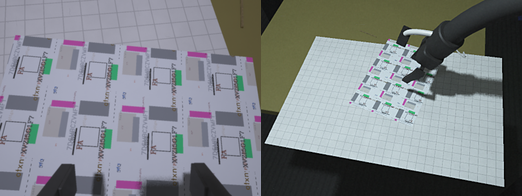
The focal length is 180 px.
### Between the point at (x=164, y=131) and the point at (x=96, y=147), how far is it (cm)?
About 7.5cm.

### What's the z-distance of the point at (x=224, y=105) from the camera (cm)?
Roughly 21.3cm.

### Is the separation between the point at (x=175, y=75) and the camera under 40cm?
Yes.

### Next, the distance between the point at (x=156, y=30) and the point at (x=176, y=151). Measure in cm.
Straight line: 15.1cm.

